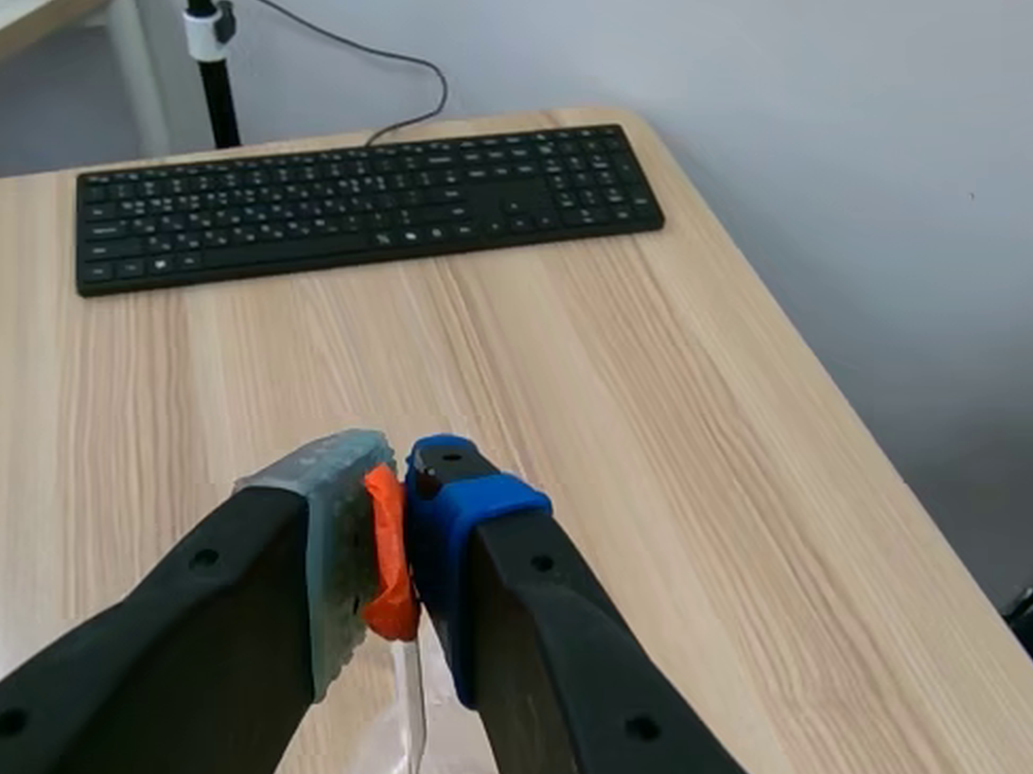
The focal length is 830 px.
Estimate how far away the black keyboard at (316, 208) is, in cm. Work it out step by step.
Real size ~ 41.0 cm
Edge pixels: (77, 236), (642, 170)
Apparent size = sqrt((642 - 77)**2 + (236 - 170)**2) = 569 px
Distance = focal length * real size / apparent size = 830 * 41.0 / 569 = 59.8 cm
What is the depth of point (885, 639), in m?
0.429
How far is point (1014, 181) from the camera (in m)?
0.615
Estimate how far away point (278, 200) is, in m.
0.591
